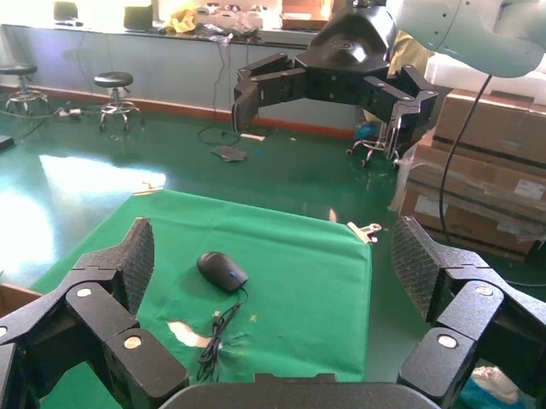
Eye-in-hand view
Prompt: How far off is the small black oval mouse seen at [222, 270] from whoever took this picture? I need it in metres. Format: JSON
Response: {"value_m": 0.685}

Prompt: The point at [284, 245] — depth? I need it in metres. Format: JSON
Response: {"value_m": 0.813}

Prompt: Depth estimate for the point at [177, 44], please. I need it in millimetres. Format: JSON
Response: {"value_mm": 3058}

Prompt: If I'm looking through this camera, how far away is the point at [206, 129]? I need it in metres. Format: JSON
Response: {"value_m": 3.085}

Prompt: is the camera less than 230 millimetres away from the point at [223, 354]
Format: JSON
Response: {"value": false}

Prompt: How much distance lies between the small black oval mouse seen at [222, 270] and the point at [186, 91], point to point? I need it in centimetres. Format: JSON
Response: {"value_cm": 288.9}

